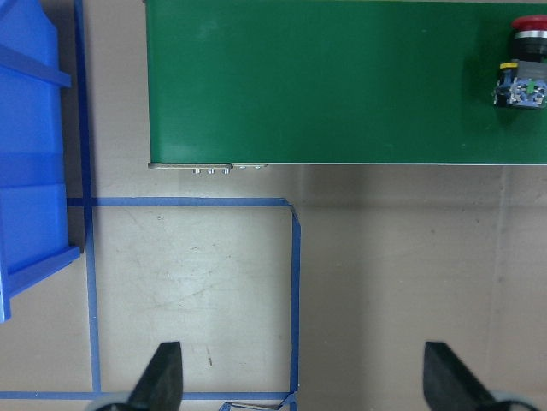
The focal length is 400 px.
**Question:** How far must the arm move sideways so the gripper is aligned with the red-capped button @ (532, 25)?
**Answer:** From here, 221 mm to the right.

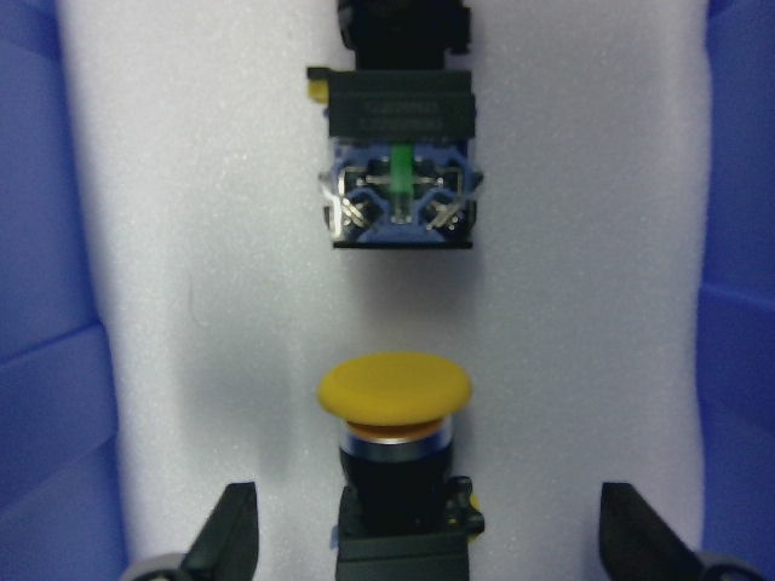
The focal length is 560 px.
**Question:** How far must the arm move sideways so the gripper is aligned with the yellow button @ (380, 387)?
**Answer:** From here, 15 mm to the left.

